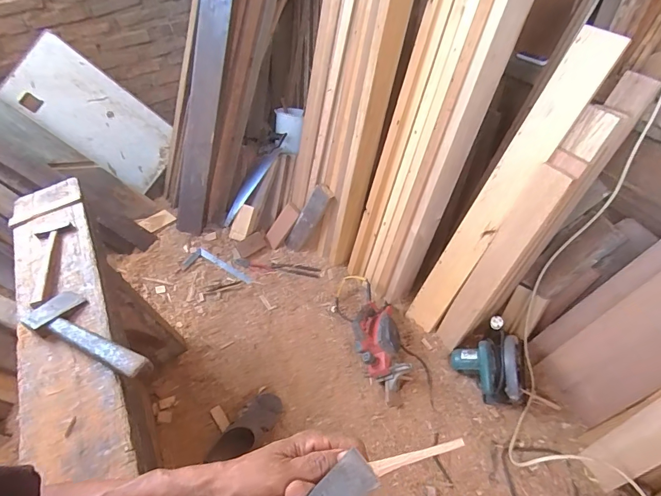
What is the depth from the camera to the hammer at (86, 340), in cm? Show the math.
Opposite edges: (28, 311), (152, 371)
Real size across the view ≈ 27.9 cm
Size in pixels = √((152 − 28)² + (371 − 311)²) = 138 px
Focal length ≈ 380 px
Depth = focal length × real size / size in pixels = 380 × 27.9 / 138 = 76.8 cm
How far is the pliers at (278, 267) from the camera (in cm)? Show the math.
Opposite edges: (234, 261), (321, 273)
Real size across the view ≈ 38.0 cm
Size in pixels = √((321 − 234)² + (273 − 261)²) = 88 px
Depth = focal length × real size / size in pixels = 380 × 38.0 / 88 = 164.1 cm
